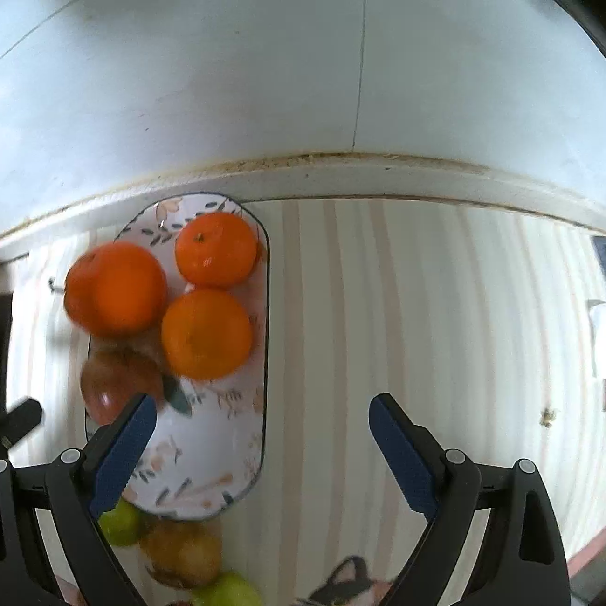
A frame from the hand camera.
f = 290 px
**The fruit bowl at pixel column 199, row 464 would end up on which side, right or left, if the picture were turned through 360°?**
left

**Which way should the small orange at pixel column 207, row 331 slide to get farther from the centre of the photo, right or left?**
left

